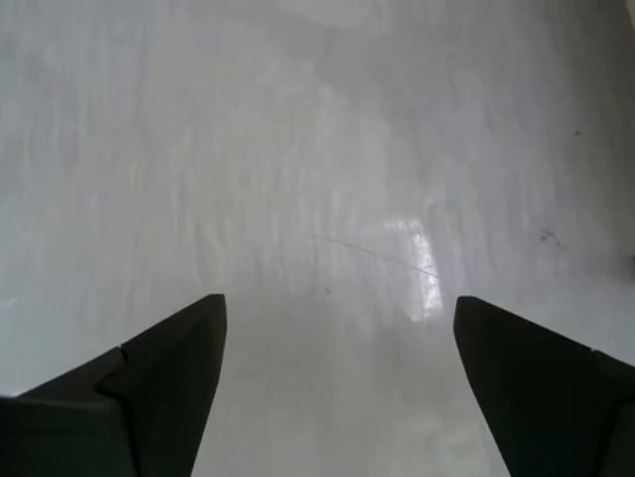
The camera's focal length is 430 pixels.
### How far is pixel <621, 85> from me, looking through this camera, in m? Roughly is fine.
0.19

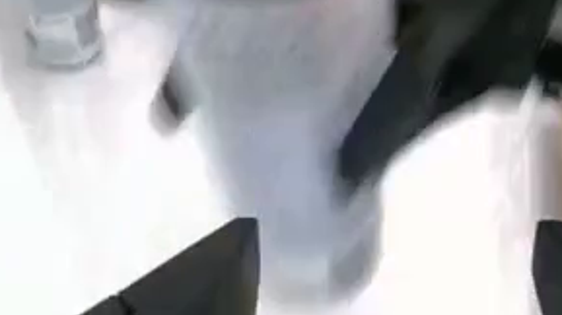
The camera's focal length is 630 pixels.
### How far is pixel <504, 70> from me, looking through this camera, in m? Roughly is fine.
0.19

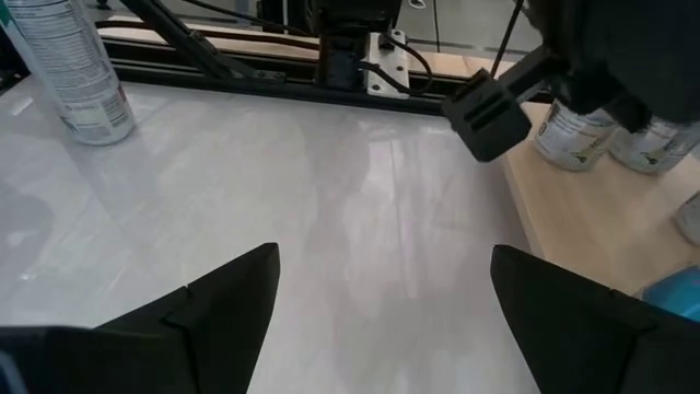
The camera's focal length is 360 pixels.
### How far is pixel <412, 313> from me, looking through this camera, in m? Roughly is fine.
0.26

